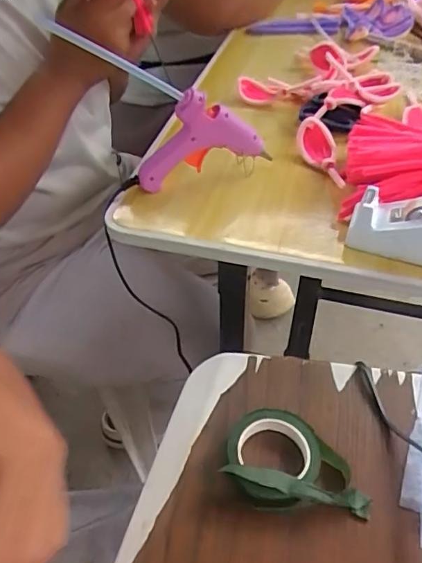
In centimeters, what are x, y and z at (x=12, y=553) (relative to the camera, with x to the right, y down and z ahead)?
(-7.9, 10.8, 20.1)

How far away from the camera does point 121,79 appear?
74.0cm

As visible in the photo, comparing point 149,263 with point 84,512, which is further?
point 149,263

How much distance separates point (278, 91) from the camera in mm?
676

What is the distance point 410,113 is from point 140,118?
0.69 meters

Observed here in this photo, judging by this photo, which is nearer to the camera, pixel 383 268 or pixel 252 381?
pixel 252 381

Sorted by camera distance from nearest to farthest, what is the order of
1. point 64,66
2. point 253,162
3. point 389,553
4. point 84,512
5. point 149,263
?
1. point 389,553
2. point 84,512
3. point 253,162
4. point 64,66
5. point 149,263

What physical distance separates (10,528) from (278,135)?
21.18 inches

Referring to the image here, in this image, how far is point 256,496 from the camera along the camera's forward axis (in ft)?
1.05

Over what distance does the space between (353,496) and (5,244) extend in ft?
1.79

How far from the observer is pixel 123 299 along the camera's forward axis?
712 millimetres

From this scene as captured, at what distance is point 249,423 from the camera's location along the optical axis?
0.35 metres

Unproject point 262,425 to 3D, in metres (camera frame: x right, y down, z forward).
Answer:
(0.036, 0.102, 0.359)

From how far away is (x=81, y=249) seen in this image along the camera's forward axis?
0.70 meters

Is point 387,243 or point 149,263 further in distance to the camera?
point 149,263

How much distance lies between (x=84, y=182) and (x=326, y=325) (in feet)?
1.23

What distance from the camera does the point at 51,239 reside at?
27.18 inches

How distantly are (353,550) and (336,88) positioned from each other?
1.737ft

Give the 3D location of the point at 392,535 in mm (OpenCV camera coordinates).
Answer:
(112, 157, 314)

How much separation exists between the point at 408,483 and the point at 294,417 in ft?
0.27

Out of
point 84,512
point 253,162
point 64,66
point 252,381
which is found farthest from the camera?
point 64,66

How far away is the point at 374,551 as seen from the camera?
1.010 ft

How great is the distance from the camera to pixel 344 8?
886 millimetres
